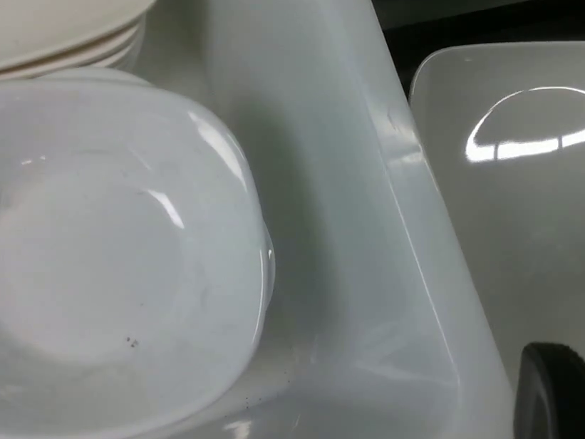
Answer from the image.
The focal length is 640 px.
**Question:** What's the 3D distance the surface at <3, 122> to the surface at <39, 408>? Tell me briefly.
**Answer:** About 9.8 centimeters, straight-line.

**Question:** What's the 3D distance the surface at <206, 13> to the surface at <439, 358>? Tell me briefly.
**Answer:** About 21.4 centimeters, straight-line.

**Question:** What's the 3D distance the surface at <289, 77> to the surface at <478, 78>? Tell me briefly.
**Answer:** About 19.9 centimeters, straight-line.

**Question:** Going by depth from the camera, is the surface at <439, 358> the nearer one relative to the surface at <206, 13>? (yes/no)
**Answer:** Yes

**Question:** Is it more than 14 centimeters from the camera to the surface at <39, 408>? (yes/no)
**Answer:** Yes

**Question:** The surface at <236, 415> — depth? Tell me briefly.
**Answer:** Somewhere near 32.2 centimeters.

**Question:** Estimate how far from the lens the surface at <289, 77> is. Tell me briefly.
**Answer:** About 26.8 centimeters from the camera.

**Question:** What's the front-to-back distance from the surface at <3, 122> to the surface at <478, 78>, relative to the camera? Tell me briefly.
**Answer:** It's 19.1 centimeters farther away.

